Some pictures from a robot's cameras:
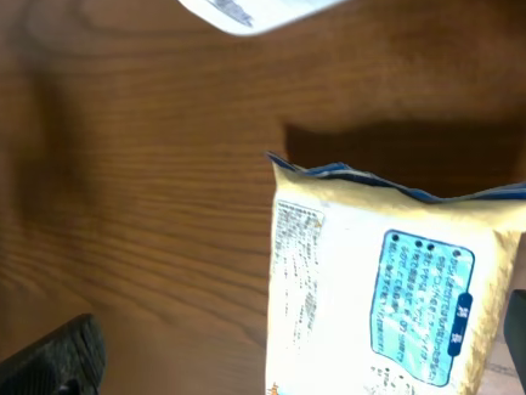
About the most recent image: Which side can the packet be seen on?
Right.
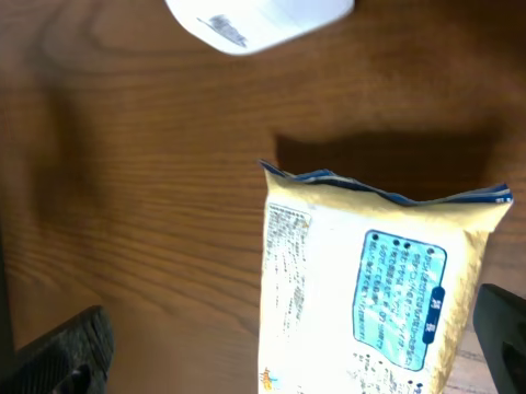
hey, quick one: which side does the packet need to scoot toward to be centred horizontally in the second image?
Left.
